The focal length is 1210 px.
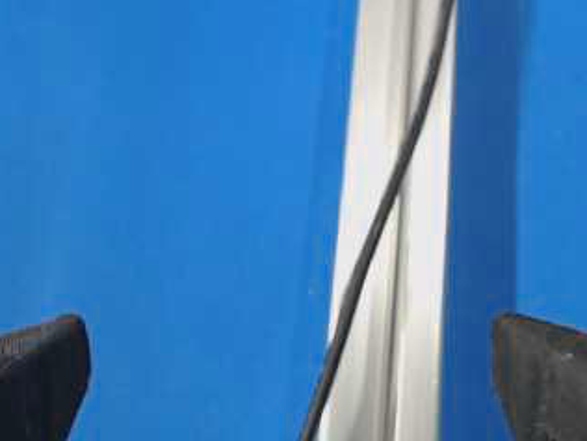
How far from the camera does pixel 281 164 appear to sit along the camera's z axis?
1.207ft

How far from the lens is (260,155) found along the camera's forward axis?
37.0 cm

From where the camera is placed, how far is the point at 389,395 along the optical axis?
0.985 ft

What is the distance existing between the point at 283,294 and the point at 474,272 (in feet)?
0.18

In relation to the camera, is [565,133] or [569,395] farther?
[565,133]

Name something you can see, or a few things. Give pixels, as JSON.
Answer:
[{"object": "wire", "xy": [331, 360]}]

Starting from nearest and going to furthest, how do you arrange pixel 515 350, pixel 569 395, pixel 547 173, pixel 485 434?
pixel 569 395 < pixel 515 350 < pixel 485 434 < pixel 547 173

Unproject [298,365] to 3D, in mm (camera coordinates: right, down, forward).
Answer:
(1, 40, 332)

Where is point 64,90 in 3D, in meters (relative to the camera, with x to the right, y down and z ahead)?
(-0.073, -0.041, 0.385)

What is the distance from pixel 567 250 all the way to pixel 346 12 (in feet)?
0.35

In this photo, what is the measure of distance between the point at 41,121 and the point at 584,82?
0.17m

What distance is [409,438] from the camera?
0.962 feet

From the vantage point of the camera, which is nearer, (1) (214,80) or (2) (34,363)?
(2) (34,363)

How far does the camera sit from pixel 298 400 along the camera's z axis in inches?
12.85

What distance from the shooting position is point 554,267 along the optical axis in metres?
0.35

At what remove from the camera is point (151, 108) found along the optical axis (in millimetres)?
380

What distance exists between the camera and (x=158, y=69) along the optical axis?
1.271 ft
